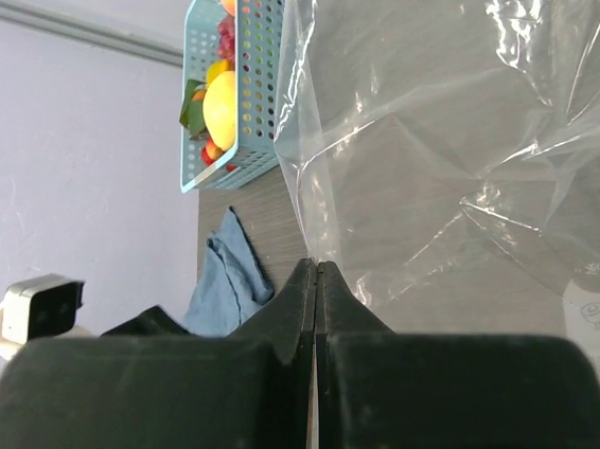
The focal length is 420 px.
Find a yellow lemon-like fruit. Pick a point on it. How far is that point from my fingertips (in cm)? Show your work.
Where the fingertips would meet: pixel (316, 269), depth ≈ 14.9 cm
Yellow lemon-like fruit: pixel (221, 95), depth ≈ 46.5 cm
Forward = object depth - fingertip depth = 46.5 - 14.9 = 31.6 cm
Right of the fingertips ≈ -11.2 cm
Down from the fingertips ≈ -15.7 cm
Total distance = sqrt(forward^2 + right^2 + down^2) = sqrt(31.6^2 + (-11.2)^2 + (-15.7)^2) = 37.0 cm
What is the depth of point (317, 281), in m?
0.122
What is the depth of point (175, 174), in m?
0.827
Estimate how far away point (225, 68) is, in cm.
59.2
